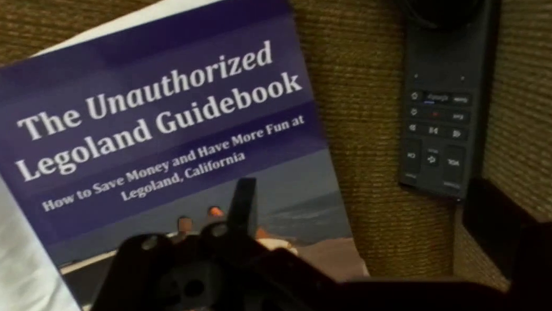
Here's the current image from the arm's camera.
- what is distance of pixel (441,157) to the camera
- 8.5 inches.
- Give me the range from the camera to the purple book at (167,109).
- 7.5 inches.
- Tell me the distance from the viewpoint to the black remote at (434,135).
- 8.5 inches.
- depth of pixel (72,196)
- 7.7 inches.
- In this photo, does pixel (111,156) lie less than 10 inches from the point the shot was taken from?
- Yes.
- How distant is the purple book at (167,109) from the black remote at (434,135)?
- 5.7 inches.
